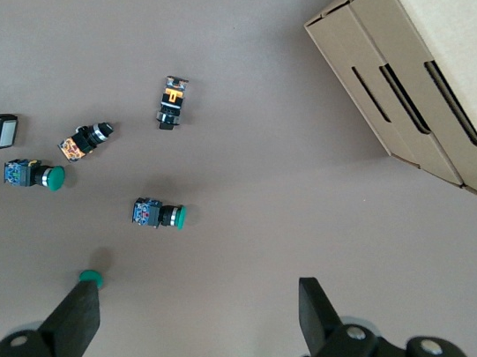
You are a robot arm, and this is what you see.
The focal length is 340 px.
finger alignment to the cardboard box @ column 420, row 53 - 17.0 cm to the right, 13.2 cm up.
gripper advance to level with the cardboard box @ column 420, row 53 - 12.0 cm.
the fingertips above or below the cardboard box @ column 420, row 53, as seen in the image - Below.
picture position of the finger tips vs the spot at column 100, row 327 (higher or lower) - Higher.
